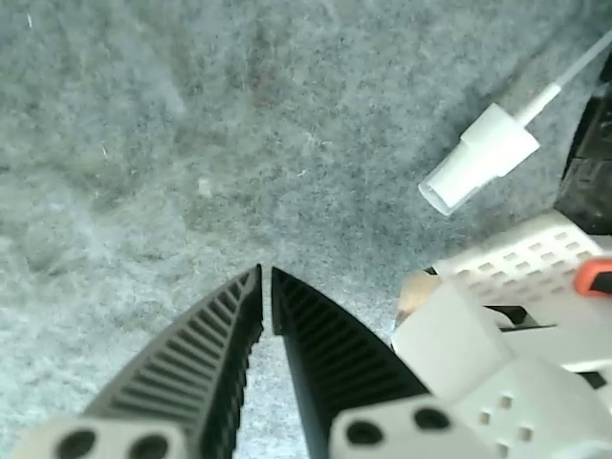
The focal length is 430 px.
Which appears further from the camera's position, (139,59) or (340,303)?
(340,303)

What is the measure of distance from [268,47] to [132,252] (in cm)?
9.7

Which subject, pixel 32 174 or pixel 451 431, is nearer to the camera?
pixel 451 431

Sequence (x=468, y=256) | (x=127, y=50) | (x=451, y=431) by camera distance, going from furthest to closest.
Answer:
(x=468, y=256) > (x=127, y=50) > (x=451, y=431)

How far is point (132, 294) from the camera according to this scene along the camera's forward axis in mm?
188

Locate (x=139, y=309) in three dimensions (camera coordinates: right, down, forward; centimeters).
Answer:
(-7.4, 3.4, 19.2)

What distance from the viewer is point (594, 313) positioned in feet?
0.577

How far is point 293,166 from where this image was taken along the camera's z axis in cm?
16.7

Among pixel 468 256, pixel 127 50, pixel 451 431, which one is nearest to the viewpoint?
pixel 451 431

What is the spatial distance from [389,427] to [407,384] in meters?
0.017

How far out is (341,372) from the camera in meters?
0.092

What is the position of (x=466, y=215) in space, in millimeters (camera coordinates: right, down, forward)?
(70, -8, 188)

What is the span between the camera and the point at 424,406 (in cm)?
7.7

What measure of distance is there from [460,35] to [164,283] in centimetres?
15.0

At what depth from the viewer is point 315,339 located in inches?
4.03

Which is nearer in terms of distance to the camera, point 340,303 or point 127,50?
point 127,50

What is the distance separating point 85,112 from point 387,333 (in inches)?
6.52

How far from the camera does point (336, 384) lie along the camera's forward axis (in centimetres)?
8.9

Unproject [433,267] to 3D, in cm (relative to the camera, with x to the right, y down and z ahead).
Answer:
(5.8, 1.5, 19.4)

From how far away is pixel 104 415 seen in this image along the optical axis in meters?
0.078

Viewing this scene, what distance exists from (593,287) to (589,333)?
0.080 feet

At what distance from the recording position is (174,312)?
0.643ft

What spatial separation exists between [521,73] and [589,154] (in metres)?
0.048
